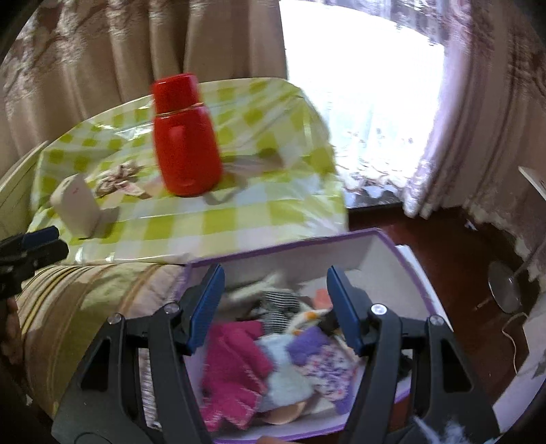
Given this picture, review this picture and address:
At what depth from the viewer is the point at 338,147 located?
97.2 cm

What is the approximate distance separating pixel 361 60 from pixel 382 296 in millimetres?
890

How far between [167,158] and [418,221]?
1.442 meters

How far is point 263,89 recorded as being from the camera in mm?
613

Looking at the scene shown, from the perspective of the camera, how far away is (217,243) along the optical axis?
0.308m

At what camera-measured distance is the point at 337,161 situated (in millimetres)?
1034

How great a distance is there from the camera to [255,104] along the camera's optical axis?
545 mm

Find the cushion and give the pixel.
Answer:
(85, 307)

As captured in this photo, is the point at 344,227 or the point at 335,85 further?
the point at 335,85

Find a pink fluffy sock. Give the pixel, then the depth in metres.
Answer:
[235, 368], 0.187 metres

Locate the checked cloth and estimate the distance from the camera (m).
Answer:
(256, 212), 0.353 m

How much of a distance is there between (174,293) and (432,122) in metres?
1.239

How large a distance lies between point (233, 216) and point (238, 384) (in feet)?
0.836

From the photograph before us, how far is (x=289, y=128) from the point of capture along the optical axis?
44.3cm

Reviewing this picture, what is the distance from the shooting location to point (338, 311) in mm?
92

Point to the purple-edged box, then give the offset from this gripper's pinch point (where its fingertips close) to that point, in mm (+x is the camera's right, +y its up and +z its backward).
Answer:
[375,246], offset (166, -20, -193)

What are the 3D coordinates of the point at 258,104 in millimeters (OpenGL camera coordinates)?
(-46, 293, -519)

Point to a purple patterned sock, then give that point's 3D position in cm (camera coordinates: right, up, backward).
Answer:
(327, 365), at (5.8, -17.3, -18.7)

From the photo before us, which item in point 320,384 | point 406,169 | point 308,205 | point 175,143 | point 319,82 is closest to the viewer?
point 320,384

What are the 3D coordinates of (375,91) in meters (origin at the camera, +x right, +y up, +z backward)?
(0.460, 0.563, -0.779)

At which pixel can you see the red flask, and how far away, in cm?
(184,136), 30.6 cm

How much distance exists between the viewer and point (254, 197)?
1.247ft
